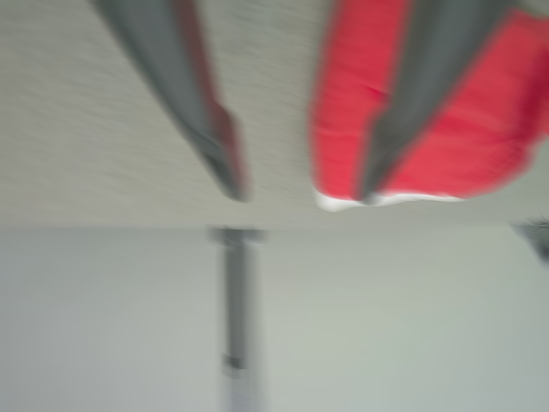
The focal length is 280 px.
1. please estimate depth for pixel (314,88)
~19.5 centimetres.
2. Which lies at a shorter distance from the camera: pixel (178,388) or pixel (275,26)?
Pixel (275,26).
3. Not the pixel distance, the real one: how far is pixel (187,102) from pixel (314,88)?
~14.5 centimetres.
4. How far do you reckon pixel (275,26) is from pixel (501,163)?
~18.9 centimetres.
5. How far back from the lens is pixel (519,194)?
~36.6 centimetres.
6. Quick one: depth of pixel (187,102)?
~7.2 centimetres.
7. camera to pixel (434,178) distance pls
~22.0 centimetres.
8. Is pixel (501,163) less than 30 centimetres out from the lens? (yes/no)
Yes.
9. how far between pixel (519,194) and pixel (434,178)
~26.5 centimetres.
